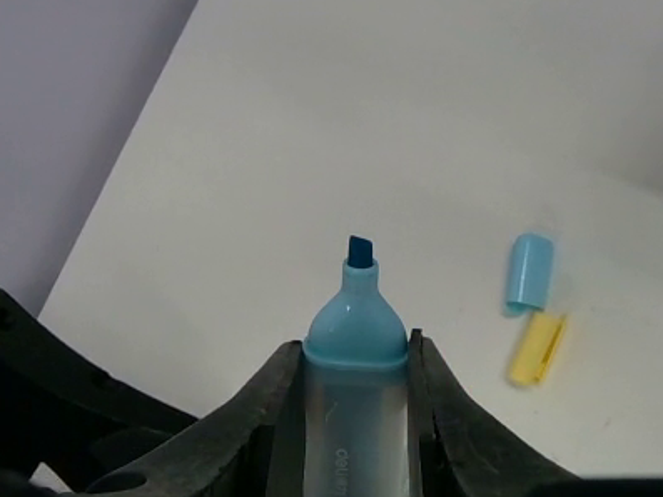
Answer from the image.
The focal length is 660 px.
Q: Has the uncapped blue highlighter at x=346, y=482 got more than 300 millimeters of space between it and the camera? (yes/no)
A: no
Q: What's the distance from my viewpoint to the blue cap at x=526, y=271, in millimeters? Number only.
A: 351
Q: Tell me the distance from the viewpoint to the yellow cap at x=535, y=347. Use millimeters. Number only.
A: 340
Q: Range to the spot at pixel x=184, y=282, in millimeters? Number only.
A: 522
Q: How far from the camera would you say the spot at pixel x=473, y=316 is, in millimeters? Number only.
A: 382
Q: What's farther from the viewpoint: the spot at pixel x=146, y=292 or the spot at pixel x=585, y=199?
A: spot at pixel x=146, y=292
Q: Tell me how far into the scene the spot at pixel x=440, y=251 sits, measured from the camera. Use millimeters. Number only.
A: 404
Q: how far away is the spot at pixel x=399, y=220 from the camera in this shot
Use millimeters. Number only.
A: 426
